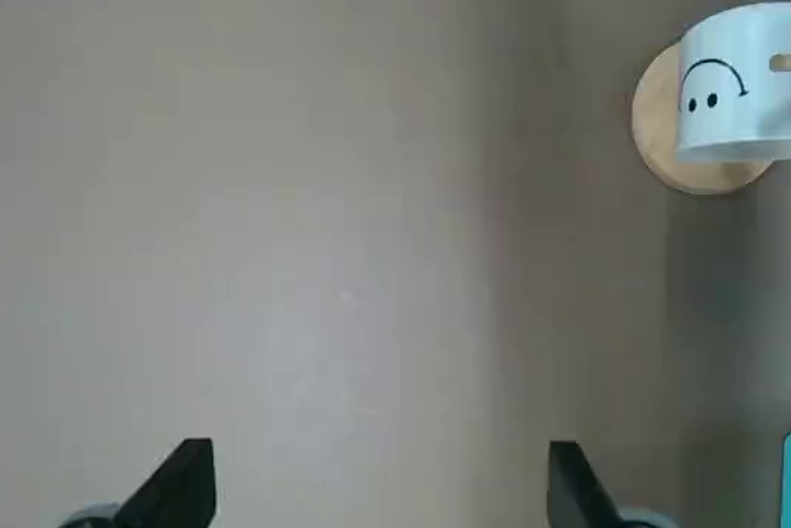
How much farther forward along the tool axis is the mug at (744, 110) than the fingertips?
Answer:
Roughly 22.0 centimetres.
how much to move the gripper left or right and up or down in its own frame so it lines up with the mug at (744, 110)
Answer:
Shift 21.3 centimetres to the right and 12.1 centimetres up.
